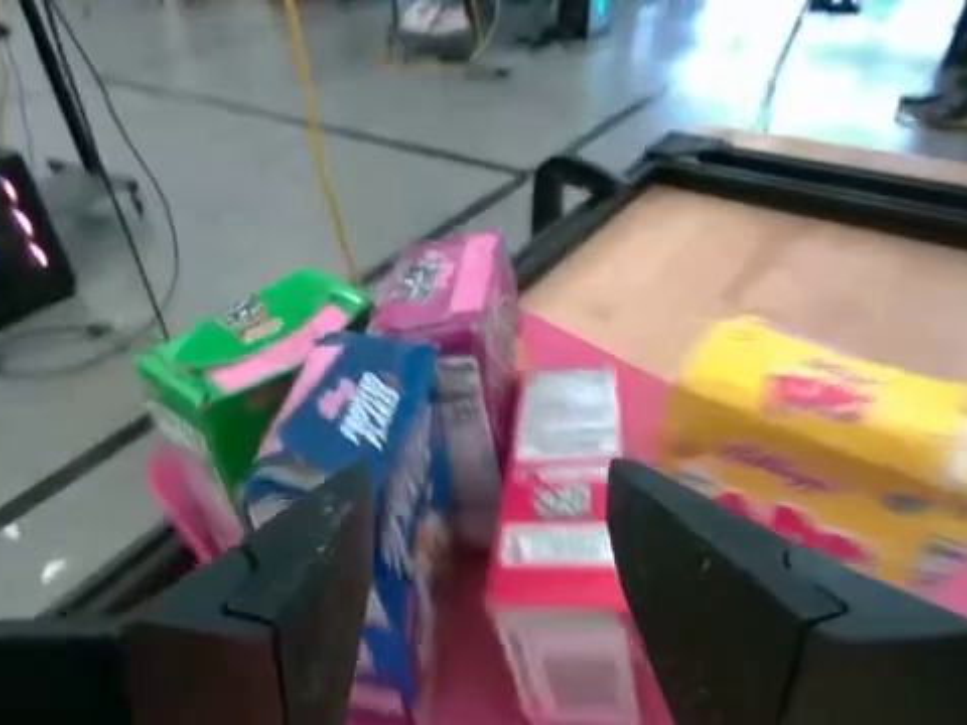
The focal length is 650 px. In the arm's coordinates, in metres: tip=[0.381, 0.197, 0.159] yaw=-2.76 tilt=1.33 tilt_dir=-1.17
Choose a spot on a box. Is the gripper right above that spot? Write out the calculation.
Box: at (839, 446)
Going straight down, the gripper lands: below the picture
Error right in the picture ≈ 0.097 m
Error up in the picture ≈ 0.051 m
Picture right, in the arm's axes = (cos(yaw), sin(yaw)) = (cos(-2.76), sin(-2.76)) = (-0.928, -0.372)
Picture up, in the arm's axes = (-sin(yaw), cos(yaw)) = (0.372, -0.928)
Move = error right × picture right + error up × picture up = 0.097 × (-0.928, -0.372) + 0.051 × (0.372, -0.928) = (-0.071, -0.083) m
New position = tip + move = (0.381, 0.197) + (-0.071, -0.083) = (0.310, 0.114) m
Length of the move = √((-0.071)² + (-0.083)²) = 0.109 m
Lined up (within 0.02 m)? 0.109 ≥ 0.02, so no
